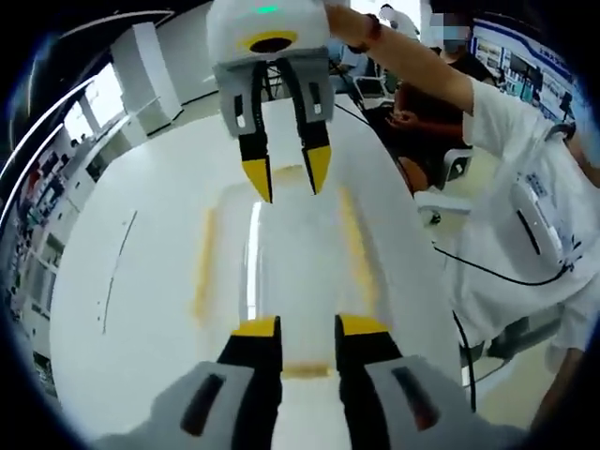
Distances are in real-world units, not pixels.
the spot at <292, 258> to the spot at <341, 193> dist - 12.7 centimetres
lens-to-spot at <235, 104> distance - 12.7 centimetres
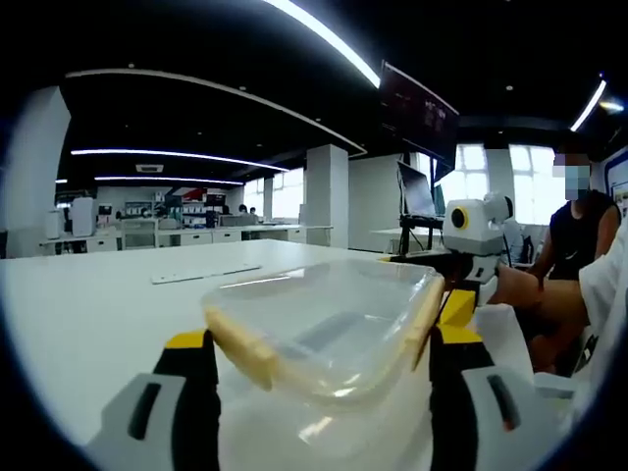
the spot at <418, 81> to the spot at <472, 302> dist - 101.1 centimetres
lens-to-spot at <317, 73> distance - 221.0 centimetres
